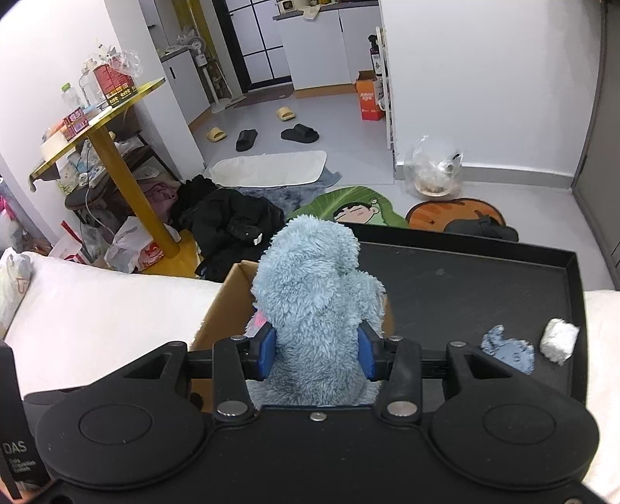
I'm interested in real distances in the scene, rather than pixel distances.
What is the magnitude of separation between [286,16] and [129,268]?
78.12 inches

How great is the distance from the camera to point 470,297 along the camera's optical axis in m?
0.300

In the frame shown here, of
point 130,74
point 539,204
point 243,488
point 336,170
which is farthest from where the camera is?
point 336,170

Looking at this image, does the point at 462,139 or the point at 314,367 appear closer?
the point at 314,367

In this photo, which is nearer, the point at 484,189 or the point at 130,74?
the point at 130,74

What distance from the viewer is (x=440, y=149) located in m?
0.960

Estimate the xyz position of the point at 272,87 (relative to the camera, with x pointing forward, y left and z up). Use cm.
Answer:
(252.4, 44.7, 166.7)

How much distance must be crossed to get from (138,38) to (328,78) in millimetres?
1467

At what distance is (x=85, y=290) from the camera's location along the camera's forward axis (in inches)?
18.20

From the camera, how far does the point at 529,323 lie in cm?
25.7

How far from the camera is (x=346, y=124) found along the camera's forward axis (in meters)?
1.627

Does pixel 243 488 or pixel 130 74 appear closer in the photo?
pixel 243 488

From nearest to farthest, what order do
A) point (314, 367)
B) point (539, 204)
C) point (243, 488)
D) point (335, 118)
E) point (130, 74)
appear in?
point (243, 488) → point (314, 367) → point (130, 74) → point (539, 204) → point (335, 118)

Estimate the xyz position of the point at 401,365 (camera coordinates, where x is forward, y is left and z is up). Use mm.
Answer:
(77, -24, -32)

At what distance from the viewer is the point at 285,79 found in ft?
8.153

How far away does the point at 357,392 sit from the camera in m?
0.119

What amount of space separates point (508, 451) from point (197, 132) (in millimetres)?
2585

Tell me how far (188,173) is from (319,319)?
1622 mm

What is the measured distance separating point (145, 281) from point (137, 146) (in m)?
1.072

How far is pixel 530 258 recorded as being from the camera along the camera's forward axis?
0.962 ft

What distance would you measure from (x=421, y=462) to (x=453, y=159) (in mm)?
1100

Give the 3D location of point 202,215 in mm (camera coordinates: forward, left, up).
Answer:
(951, 402, 135)

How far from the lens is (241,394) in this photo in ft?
0.204
